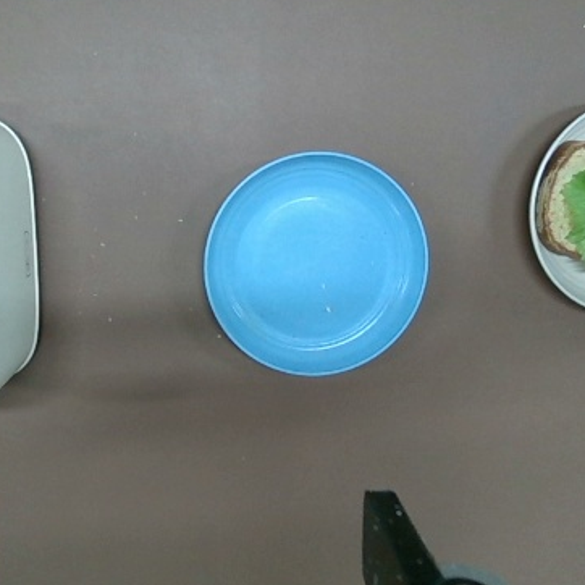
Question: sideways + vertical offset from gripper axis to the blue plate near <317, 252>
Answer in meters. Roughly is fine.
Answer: Right 0.10 m, up 0.04 m.

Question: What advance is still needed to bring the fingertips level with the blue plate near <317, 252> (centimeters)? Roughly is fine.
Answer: Approximately 41 cm.

